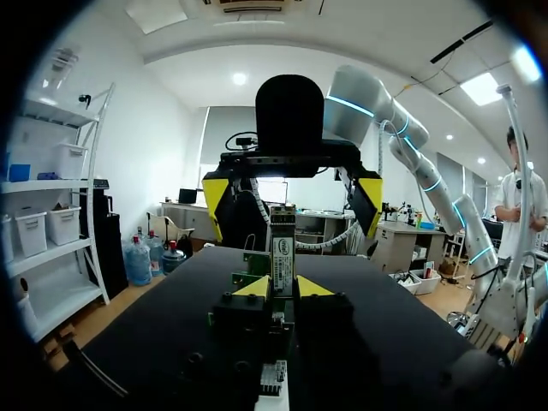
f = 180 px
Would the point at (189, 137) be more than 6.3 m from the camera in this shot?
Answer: no
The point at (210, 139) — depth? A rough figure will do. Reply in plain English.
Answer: About 3.0 m.
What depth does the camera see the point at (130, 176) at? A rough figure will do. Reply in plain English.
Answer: About 1.6 m.
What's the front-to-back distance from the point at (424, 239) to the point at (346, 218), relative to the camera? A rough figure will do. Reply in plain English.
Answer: By about 0.7 m.
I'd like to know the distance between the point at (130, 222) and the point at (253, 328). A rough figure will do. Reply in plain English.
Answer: I get 2.6 m.
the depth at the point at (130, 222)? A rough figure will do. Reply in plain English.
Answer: 1.7 m.
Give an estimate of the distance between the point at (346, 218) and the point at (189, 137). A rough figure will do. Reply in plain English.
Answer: Straight line: 3.2 m.
